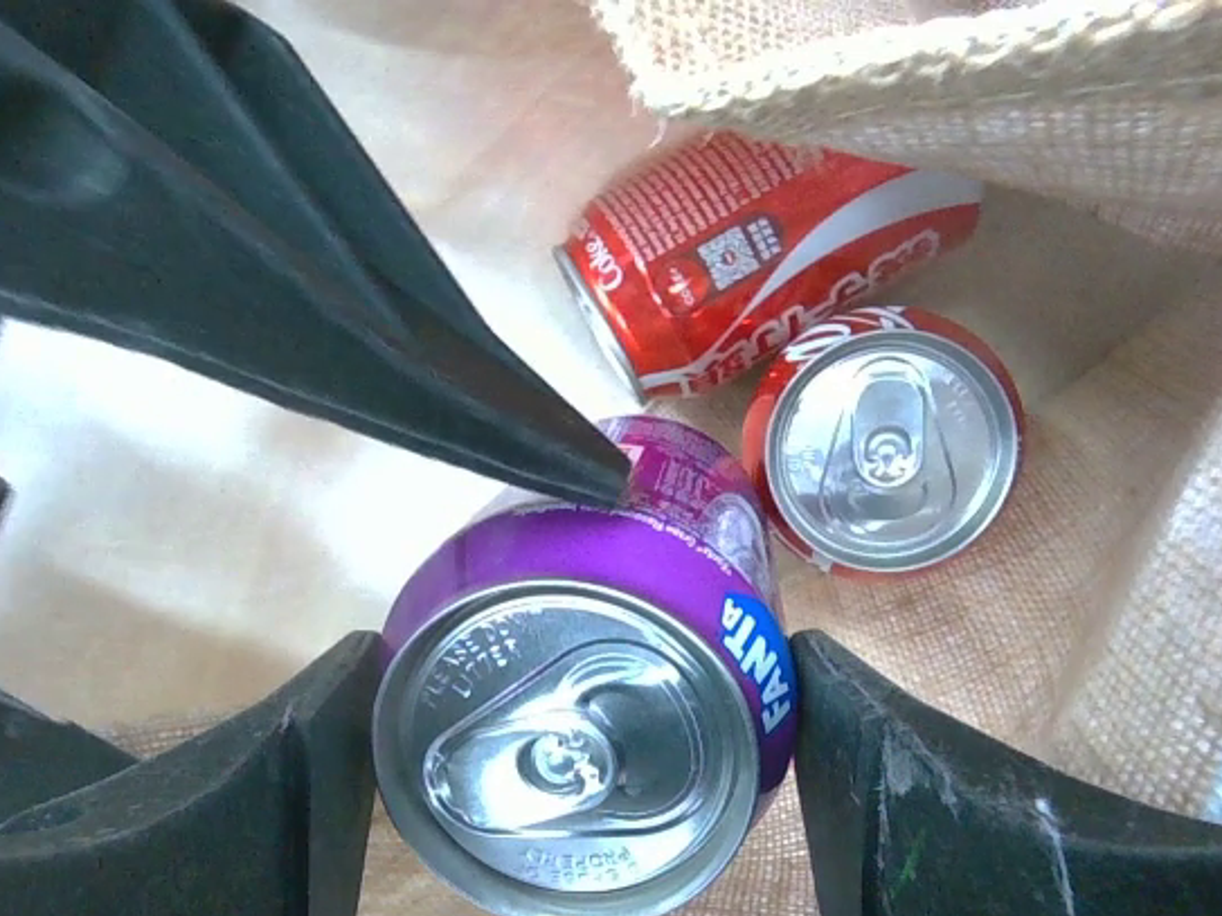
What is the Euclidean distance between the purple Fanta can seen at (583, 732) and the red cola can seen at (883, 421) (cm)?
approx. 11.4 centimetres

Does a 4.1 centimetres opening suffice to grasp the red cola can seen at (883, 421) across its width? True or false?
false

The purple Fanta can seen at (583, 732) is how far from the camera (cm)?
approx. 11.6 centimetres

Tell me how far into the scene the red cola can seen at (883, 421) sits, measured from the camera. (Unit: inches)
approx. 7.6 inches

